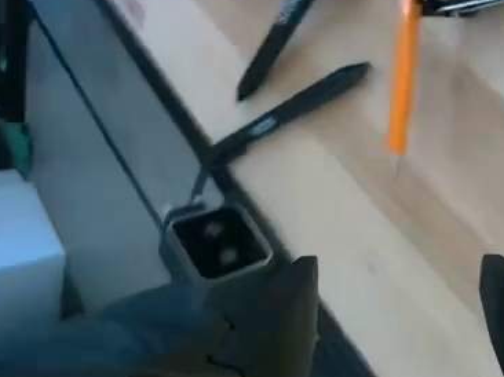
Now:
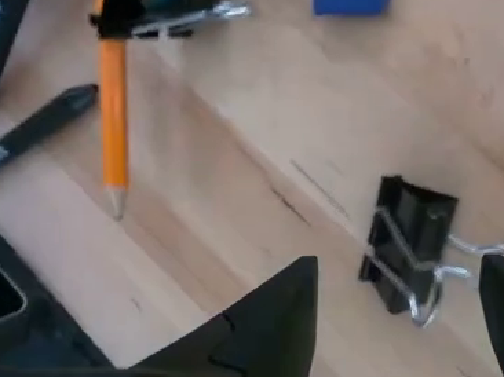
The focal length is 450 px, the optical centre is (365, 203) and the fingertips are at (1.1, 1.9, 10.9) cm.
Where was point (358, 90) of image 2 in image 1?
out of view
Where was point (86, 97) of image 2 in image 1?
[357, 75]
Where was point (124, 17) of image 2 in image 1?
out of view
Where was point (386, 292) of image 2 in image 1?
out of view
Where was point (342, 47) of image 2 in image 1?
out of view
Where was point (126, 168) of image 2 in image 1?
[405, 136]
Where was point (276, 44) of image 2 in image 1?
out of view
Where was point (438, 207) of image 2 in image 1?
out of view
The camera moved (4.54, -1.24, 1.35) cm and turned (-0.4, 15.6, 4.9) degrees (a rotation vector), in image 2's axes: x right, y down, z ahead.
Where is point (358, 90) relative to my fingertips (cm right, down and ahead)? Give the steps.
Match in image 1: out of view, so can't triangulate
Estimated depth ≈ 12.3 cm
Right of the camera = (x - centre x) * depth / focal length = (358 - 365) * 12.3 / 450 = -0.2 cm
Down from the camera = (y - centre y) * depth / focal length = (90 - 203) * 12.3 / 450 = -3.1 cm
Offset = (right, down, depth) - fingertips = (-0.2, -3.1, 12.3) - (1.1, 1.9, 10.9) = (-1.3, -5.0, 1.4) cm
Between the fingers? no
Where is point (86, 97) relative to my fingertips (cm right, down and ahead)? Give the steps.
Match in image 1: (357, 75)
Lens distortion: small
Corrected for the turn = (357, 75) rotated by (0.4, -15.6, -4.9) degrees = (219, 72)
Shift in x = 219 - 86 = 133 px
Pixels from centre = 219 - 365 = -146 px
Depth = (focal length * move right - pixels from centre * move ahead) / shift = (450 * 4.54 - (-146) * 1.35) / 133 = (2043 - (-197.1)) / 133 = 2240.1 / 133 = 16.8 cm
Right of the camera = (x - centre x) * depth / focal length = (86 - 365) * 16.8 / 450 = -10.4 cm
Down from the camera = (y - centre y) * depth / focal length = (97 - 203) * 16.8 / 450 = -4.0 cm
Offset = (right, down, depth) - fingertips = (-10.4, -4.0, 16.8) - (1.1, 1.9, 10.9) = (-11.5, -5.9, 5.9) cm
Between the fingers? no
